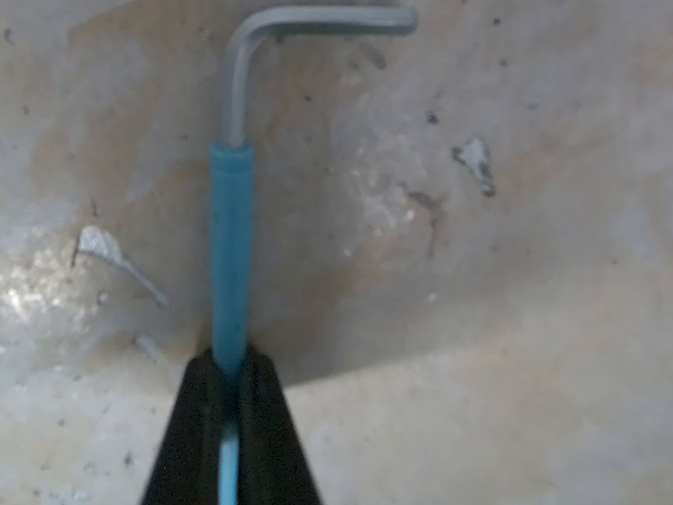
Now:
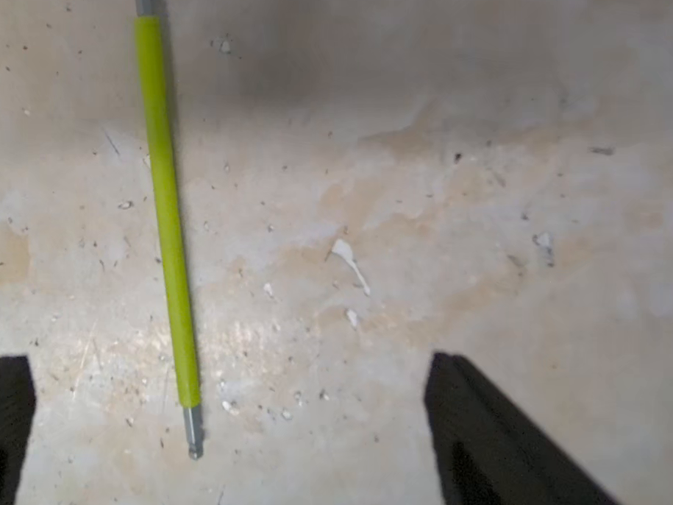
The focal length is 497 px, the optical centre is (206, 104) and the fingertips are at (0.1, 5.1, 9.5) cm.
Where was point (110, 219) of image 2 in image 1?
out of view
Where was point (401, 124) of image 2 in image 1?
out of view
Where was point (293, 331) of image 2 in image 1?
[51, 385]
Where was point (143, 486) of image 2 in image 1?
out of view
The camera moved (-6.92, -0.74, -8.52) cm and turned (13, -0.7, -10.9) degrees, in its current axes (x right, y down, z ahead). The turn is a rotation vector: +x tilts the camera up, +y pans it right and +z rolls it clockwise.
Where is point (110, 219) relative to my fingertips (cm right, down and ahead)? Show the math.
Match in image 1: out of view, so can't triangulate
Depth: about 16.7 cm
Right of the camera: about -3.2 cm
Down from the camera: about 3.6 cm
From the fingertips = (right, down, depth) - fingertips = (-3.2, 3.6, 16.7) - (0.1, 5.1, 9.5) = (-3.3, -1.5, 7.2) cm
Between the fingers? no
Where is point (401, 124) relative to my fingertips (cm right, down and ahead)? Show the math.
Match in image 1: out of view, so can't triangulate
Depth: about 16.2 cm
Right of the camera = (x - centre x) * depth / focal length = (401 - 206) * 16.2 / 497 = 6.4 cm
Down from the camera = (y - centre y) * depth / focal length = (124 - 104) * 16.2 / 497 = 0.7 cm
From the fingertips = (right, down, depth) - fingertips = (6.4, 0.7, 16.2) - (0.1, 5.1, 9.5) = (6.3, -4.4, 6.7) cm
Between the fingers? no
